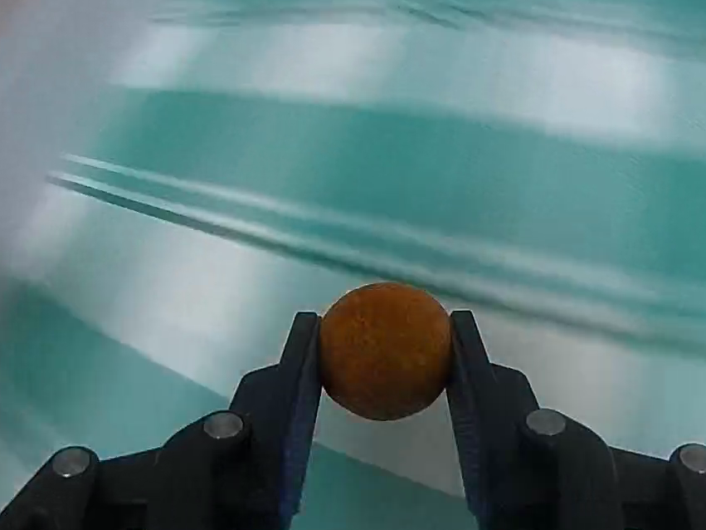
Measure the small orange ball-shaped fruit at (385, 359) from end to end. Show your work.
Physical size ≈ 3.1 cm
Edge pixels: (385, 282), (385, 420)
Apparent size = 420 - 282 = 138 px
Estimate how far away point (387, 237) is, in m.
0.235
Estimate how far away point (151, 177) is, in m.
0.306
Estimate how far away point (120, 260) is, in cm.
27.5
